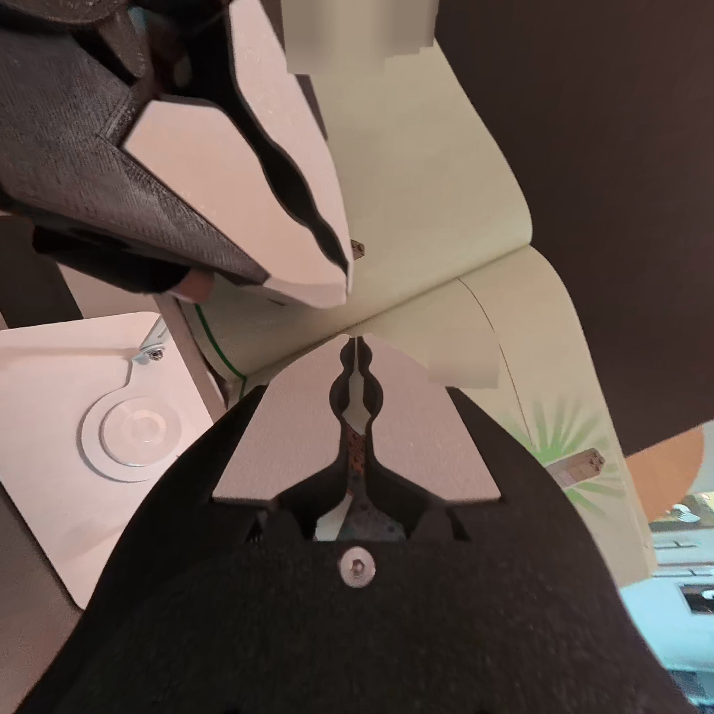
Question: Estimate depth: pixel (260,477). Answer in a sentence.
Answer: The depth is 68 mm.

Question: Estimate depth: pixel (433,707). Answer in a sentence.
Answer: The depth is 37 mm.

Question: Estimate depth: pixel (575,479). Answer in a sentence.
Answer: The depth is 150 mm.

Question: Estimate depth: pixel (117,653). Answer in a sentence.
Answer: The depth is 41 mm.

